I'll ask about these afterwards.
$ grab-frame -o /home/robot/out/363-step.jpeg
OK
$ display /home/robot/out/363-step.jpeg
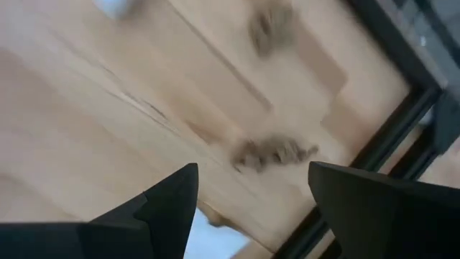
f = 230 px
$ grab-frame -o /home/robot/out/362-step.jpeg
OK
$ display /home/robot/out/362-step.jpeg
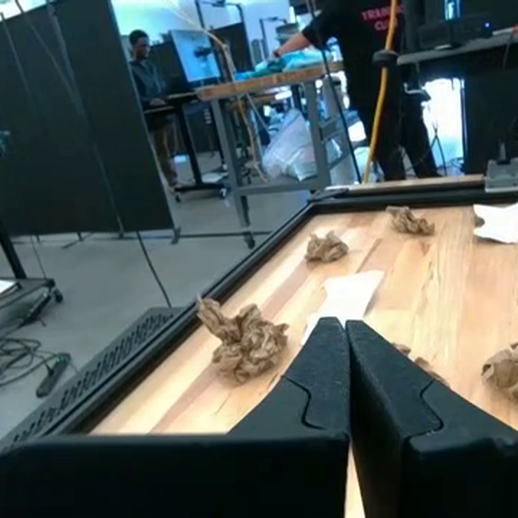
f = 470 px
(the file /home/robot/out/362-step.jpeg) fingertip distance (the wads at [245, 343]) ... 12.8 inches
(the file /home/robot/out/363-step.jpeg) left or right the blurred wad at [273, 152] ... right
